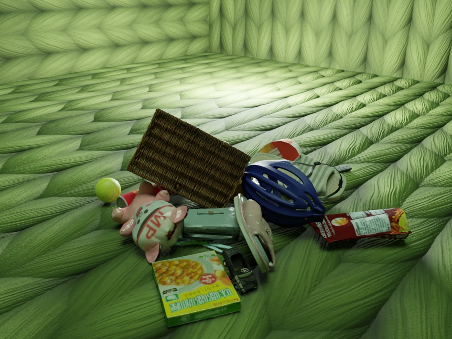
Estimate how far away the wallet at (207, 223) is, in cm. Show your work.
Opposite edges: (182, 224), (238, 224)
Physical size across the line of sight ≈ 12.7 cm
Apparent size = 238 - 182 = 56 px
Focal length ≈ 440 px
Depth = focal length * physical size / apparent size = 440 * 12.7 / 56 = 99.8 cm
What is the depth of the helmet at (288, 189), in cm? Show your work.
Opposite edges: (255, 162), (308, 223)
Physical size across the line of sight ≈ 19.8 cm
Apparent size = sqrt((308 - 255)^2 + (223 - 162)^2) = 81 px
Depth = focal length * physical size / apparent size = 440 * 19.8 / 81 = 107.6 cm
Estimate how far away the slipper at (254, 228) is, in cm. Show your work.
Opposite edges: (238, 193), (273, 267)
Physical size across the line of sight ≈ 17.6 cm
Apparent size = sqrt((273 - 238)^2 + (267 - 193)^2) = 82 px
Depth = focal length * physical size / apparent size = 440 * 17.6 / 82 = 94.4 cm
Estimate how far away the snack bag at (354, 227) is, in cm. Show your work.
Opposite edges: (311, 226), (407, 221)
Physical size across the line of sight ≈ 22.1 cm
Apparent size = sqrt((407 - 311)^2 + (226 - 221)^2) = 96 px
Depth = focal length * physical size / apparent size = 440 * 22.1 / 96 = 101.3 cm
